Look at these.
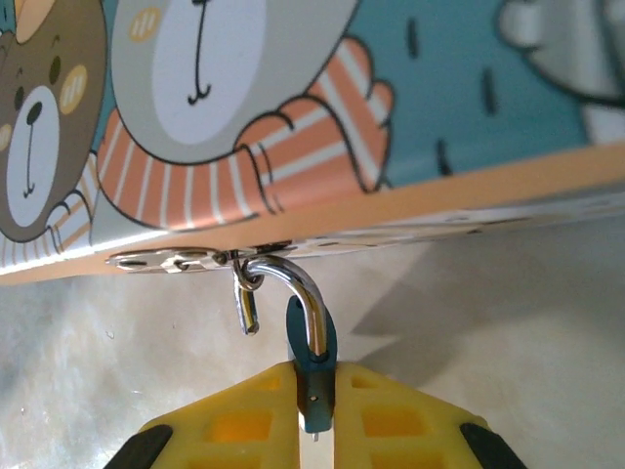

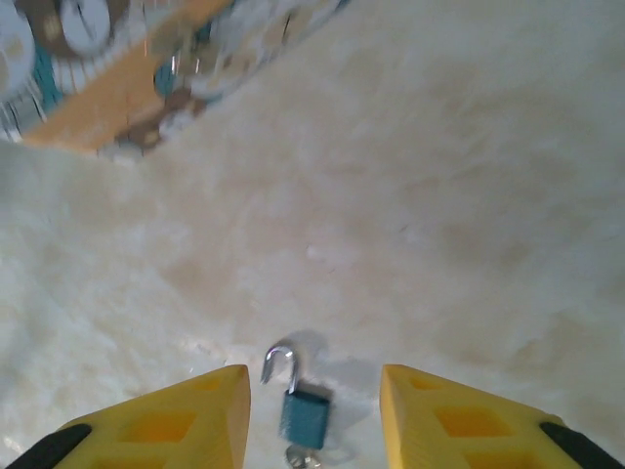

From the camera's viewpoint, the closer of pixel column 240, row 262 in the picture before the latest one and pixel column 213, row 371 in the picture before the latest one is pixel column 240, row 262 in the picture before the latest one.
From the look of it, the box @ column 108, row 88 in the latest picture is 16.0 cm from the camera.
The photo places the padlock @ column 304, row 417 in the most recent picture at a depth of 20.1 cm.
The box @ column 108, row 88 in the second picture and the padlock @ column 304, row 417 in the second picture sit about 18.2 cm from each other.
